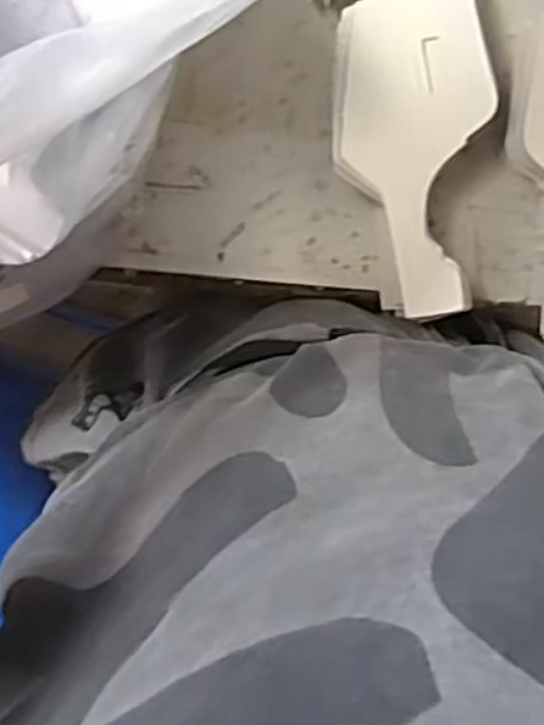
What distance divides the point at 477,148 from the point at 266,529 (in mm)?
355

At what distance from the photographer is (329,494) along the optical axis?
349 millimetres

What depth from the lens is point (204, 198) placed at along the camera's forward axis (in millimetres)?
589

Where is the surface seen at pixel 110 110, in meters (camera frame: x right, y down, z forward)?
(-0.077, -0.120, 0.417)

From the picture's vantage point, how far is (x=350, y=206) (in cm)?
58.9

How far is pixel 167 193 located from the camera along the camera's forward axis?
0.585 metres

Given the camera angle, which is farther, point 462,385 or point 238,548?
point 462,385

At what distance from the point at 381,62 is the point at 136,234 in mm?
194

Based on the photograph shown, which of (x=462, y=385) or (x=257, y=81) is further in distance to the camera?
(x=257, y=81)

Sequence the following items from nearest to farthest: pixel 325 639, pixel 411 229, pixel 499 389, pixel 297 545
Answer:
pixel 325 639 < pixel 297 545 < pixel 499 389 < pixel 411 229

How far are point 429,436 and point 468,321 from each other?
8.16 inches

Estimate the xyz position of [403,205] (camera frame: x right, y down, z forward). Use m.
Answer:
(0.083, -0.100, 0.550)

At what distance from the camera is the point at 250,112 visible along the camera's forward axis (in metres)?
0.582

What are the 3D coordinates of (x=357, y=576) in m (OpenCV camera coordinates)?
(0.029, 0.073, 0.304)

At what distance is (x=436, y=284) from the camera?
0.547 metres

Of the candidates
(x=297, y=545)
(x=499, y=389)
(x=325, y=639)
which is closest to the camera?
(x=325, y=639)

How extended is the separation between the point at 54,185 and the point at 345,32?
23.3cm

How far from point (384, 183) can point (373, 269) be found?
7.0 centimetres

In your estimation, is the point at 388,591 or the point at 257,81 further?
the point at 257,81

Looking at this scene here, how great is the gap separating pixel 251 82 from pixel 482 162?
16.5cm

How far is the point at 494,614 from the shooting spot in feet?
0.865

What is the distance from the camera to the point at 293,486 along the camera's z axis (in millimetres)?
355

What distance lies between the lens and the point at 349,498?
344 millimetres
